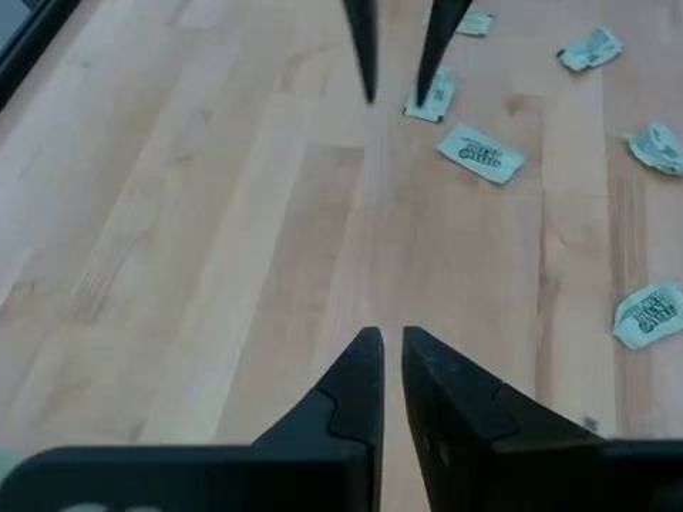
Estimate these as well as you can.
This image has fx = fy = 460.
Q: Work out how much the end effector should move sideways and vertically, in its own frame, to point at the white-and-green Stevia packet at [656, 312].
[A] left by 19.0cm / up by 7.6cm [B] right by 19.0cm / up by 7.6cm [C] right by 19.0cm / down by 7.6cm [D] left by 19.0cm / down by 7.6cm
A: C
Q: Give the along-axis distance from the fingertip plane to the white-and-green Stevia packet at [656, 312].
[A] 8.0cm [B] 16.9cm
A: B
